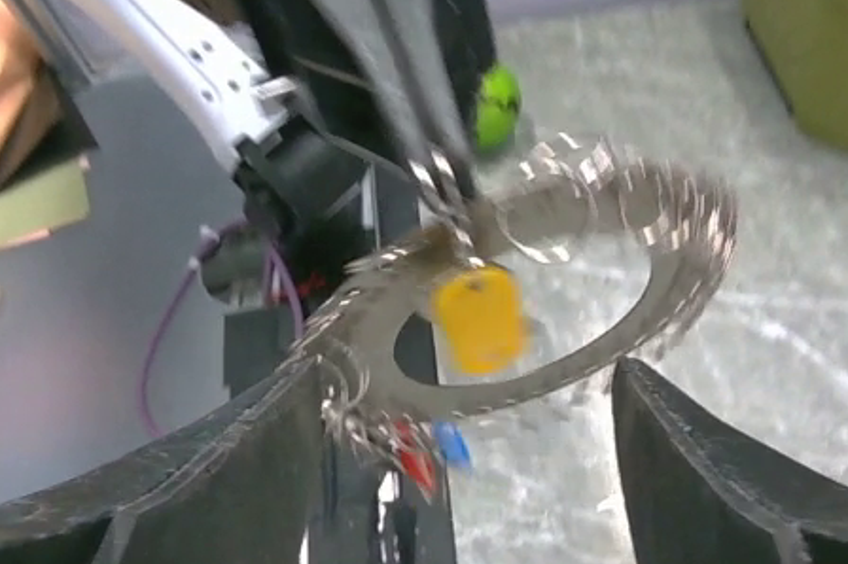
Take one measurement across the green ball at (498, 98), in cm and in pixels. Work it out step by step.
Physical size ≈ 7.5 cm
Edge pixels: (490, 152), (504, 66)
Size in the image = sqrt((504 - 490)^2 + (152 - 66)^2) = 87 px
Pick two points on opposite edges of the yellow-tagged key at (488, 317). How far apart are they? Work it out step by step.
Physical size ≈ 2.0 cm
Edge pixels: (446, 336), (519, 304)
Size in the image = sqrt((519 - 446)^2 + (336 - 304)^2) = 80 px
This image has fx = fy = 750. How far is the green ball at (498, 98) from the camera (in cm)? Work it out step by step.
Depth = focal length * physical size / size in the image = 750 * 7.5 / 87 = 64.7 cm
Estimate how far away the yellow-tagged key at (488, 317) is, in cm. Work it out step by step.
Depth = focal length * physical size / size in the image = 750 * 2.0 / 80 = 18.8 cm
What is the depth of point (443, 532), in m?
0.51
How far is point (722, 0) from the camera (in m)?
0.78
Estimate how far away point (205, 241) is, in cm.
64.0
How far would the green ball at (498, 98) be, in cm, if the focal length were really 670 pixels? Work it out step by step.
Depth = focal length * physical size / size in the image = 670 * 7.5 / 87 = 57.8 cm
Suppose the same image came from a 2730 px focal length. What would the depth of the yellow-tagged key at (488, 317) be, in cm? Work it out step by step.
Depth = focal length * physical size / size in the image = 2730 * 2.0 / 80 = 68.2 cm
